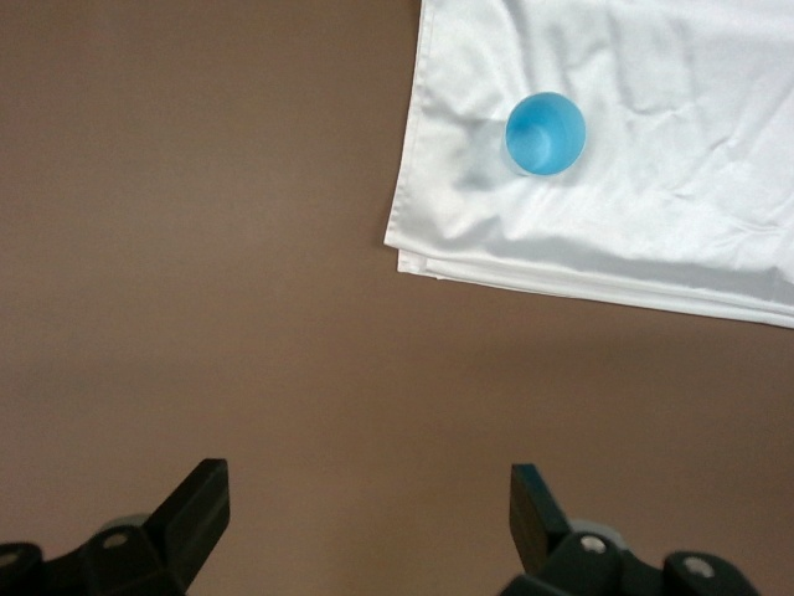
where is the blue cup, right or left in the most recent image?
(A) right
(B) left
(A) right
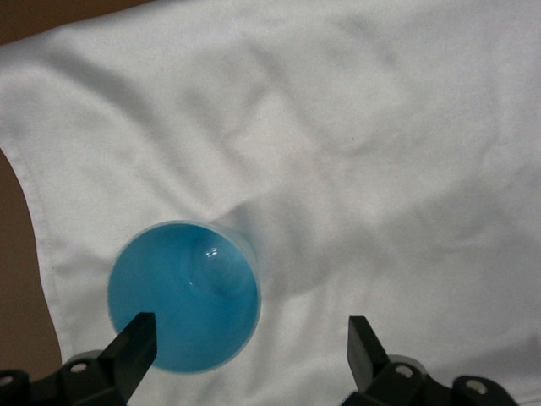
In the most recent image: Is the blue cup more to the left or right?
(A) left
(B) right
(A) left
